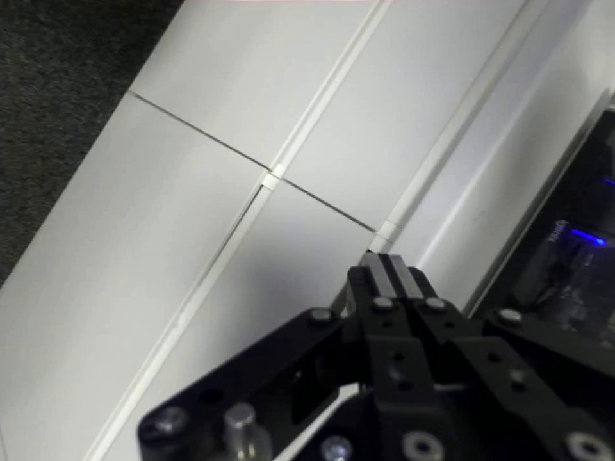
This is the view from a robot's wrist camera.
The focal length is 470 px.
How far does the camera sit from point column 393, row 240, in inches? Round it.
~18 inches
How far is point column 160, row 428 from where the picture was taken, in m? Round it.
~0.08 meters
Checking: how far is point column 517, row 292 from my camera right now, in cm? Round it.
~51 centimeters
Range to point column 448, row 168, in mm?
~448 millimeters
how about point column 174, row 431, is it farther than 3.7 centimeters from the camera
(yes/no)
Yes
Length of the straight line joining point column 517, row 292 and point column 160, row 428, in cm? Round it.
~50 centimeters
